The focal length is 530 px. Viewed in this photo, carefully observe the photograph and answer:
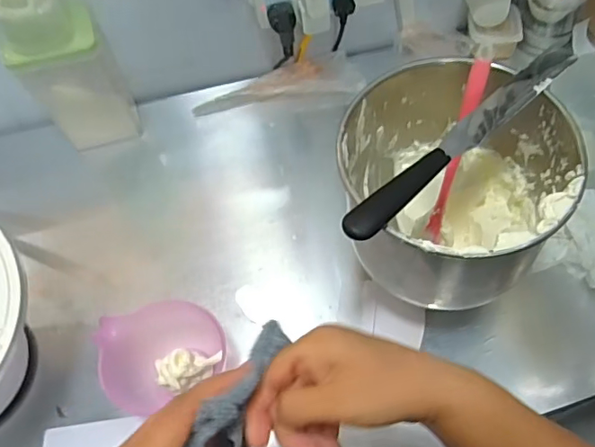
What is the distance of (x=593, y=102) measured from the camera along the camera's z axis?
0.744 metres

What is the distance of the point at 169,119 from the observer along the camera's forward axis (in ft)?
2.746

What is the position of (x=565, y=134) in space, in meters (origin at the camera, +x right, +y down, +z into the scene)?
(0.263, -0.088, 0.498)

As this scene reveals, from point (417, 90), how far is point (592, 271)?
1.018 ft

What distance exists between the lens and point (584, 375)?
1254mm

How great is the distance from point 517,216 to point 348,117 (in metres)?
0.252

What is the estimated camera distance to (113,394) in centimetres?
58.6

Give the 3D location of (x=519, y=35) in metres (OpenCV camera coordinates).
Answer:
(0.351, -0.294, 0.831)

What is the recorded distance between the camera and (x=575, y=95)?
763 millimetres

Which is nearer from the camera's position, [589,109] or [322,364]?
[322,364]

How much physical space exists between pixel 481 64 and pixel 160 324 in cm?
43.6

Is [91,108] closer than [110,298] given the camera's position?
No

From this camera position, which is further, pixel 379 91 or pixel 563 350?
pixel 563 350

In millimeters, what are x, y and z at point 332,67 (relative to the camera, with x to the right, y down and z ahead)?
(59, -232, 846)

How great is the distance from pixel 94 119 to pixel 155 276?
0.253 metres

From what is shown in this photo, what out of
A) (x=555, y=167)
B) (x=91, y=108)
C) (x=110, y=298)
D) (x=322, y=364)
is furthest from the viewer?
(x=91, y=108)

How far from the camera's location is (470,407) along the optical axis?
11.77 inches

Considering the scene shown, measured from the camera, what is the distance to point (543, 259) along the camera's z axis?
63.9 cm

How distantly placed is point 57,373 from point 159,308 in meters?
0.149

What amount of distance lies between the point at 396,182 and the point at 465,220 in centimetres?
21.0

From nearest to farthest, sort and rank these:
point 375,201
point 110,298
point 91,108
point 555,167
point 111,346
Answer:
point 375,201, point 555,167, point 111,346, point 110,298, point 91,108

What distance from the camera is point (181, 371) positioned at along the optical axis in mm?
571

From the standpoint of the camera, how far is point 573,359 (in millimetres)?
1265
